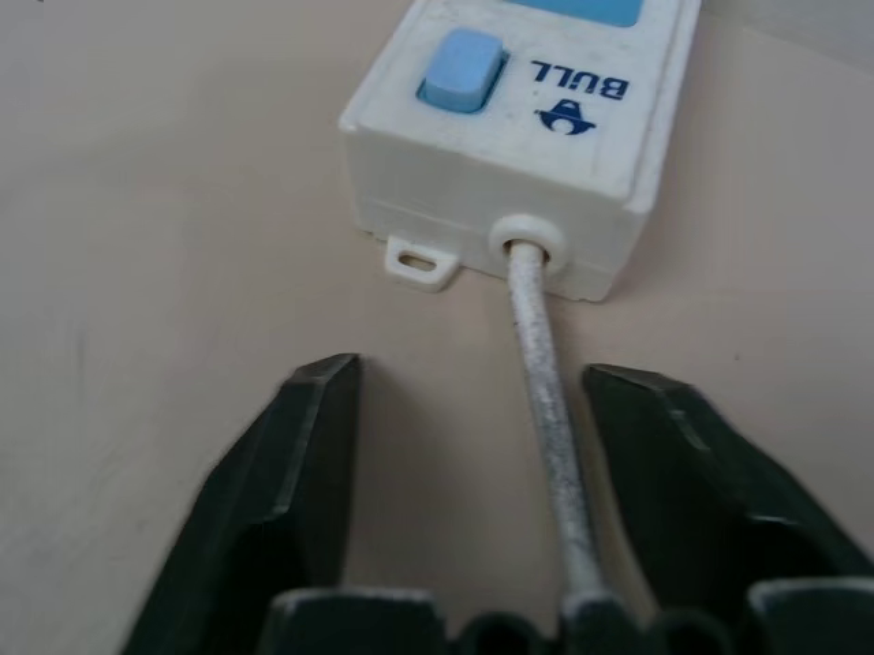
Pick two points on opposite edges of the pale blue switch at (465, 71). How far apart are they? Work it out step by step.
Physical span ≈ 1.3 cm
Endpoints: (433, 57), (493, 84)
Span in pixels = √((493 − 433)² + (84 − 57)²) = 66 px
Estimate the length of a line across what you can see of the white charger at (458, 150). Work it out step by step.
Physical span ≈ 6.4 cm
Endpoints: (346, 150), (665, 150)
Span in pixels = 665 − 346 = 319 px
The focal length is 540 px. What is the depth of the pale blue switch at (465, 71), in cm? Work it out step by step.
Depth = focal length × physical span ÷ span in pixels = 540 × 1.3 ÷ 66 = 10.6 cm
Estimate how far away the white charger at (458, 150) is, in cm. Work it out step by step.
Depth = focal length × physical span ÷ span in pixels = 540 × 6.4 ÷ 319 = 10.8 cm
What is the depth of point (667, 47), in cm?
11.9
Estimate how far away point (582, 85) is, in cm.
10.8
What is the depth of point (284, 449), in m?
0.07
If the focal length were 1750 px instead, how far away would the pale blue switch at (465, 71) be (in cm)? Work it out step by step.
Depth = focal length × physical span ÷ span in pixels = 1750 × 1.3 ÷ 66 = 34.5 cm
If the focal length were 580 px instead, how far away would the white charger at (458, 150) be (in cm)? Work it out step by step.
Depth = focal length × physical span ÷ span in pixels = 580 × 6.4 ÷ 319 = 11.6 cm
